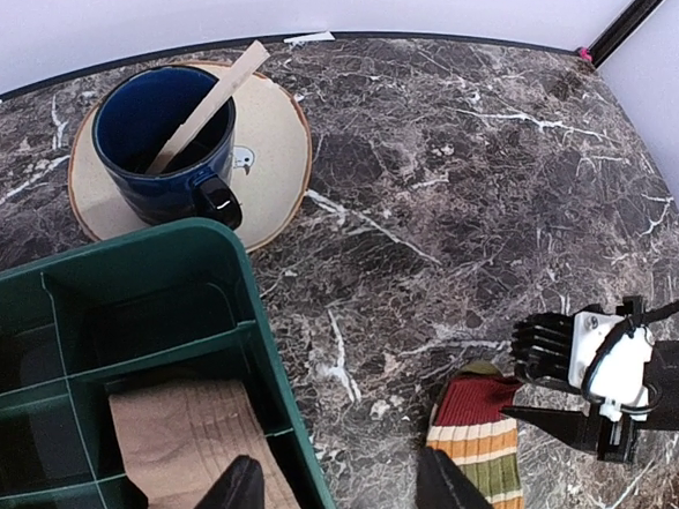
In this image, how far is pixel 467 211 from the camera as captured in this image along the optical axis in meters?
0.361

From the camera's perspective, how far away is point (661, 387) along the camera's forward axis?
15.7 cm

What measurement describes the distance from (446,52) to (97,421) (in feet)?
1.707

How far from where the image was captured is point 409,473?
26.4 centimetres

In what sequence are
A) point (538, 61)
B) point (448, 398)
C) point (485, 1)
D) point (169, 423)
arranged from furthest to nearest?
point (538, 61) → point (485, 1) → point (448, 398) → point (169, 423)

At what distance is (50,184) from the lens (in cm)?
27.2

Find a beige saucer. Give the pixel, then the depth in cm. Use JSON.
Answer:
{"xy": [275, 156], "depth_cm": 31.4}

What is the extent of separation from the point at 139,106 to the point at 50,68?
213 mm

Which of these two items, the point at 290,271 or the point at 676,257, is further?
the point at 676,257

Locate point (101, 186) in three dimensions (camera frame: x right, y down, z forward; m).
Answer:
(-0.185, -0.054, 0.267)

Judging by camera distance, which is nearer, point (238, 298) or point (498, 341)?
point (238, 298)

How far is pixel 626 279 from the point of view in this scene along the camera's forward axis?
0.394 meters

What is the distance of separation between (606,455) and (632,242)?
0.369m

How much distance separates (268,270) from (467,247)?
177 millimetres

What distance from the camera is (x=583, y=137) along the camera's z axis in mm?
468

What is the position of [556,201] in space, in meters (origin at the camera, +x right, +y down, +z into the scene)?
(0.245, -0.061, 0.402)

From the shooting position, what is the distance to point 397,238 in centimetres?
33.2

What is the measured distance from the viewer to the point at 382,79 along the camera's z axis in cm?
39.9

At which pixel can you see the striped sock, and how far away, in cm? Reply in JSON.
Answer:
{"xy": [480, 444], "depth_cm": 26.8}

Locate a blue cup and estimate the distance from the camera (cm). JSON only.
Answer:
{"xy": [163, 127], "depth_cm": 26.0}
